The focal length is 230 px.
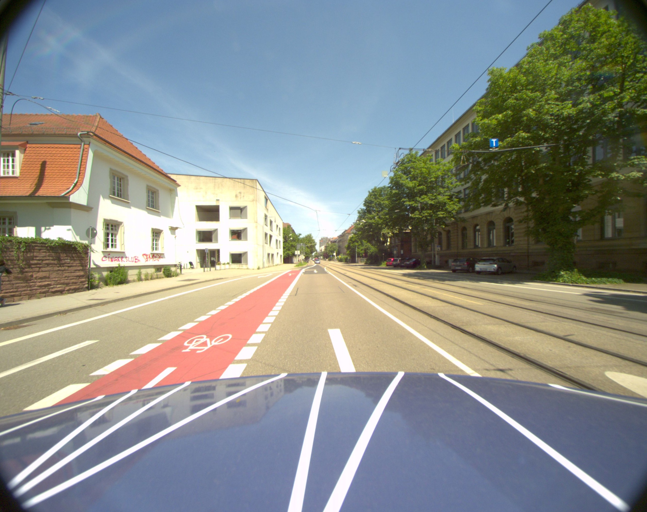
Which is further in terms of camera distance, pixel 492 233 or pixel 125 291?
pixel 492 233

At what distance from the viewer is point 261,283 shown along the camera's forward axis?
52.1ft

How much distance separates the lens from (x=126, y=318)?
23.0ft

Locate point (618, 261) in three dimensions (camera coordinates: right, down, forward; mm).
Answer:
(18979, 191, 14681)

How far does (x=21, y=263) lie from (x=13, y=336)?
16.3ft

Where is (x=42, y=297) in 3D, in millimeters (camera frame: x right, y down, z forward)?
(-11564, 1570, 9304)

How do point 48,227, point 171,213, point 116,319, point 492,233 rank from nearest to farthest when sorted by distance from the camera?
point 116,319 < point 48,227 < point 171,213 < point 492,233

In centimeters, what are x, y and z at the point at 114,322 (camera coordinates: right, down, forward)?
(-612, 185, 661)

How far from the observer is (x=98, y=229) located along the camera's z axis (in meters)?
12.7

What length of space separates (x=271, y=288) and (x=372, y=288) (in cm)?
564

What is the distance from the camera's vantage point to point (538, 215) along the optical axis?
14.5m

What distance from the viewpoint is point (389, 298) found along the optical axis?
30.3 feet

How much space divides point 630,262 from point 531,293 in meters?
10.9

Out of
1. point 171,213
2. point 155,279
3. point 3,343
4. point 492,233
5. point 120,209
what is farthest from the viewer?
point 492,233

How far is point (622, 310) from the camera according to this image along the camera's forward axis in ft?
22.3

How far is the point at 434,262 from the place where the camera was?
119ft

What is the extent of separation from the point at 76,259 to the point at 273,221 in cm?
3868

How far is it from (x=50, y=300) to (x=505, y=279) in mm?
24838

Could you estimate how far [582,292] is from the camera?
10.3 metres

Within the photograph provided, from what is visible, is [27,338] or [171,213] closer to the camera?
[27,338]

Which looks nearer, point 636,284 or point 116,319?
point 116,319

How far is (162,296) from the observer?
36.9ft

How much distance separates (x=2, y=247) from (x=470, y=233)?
3626cm
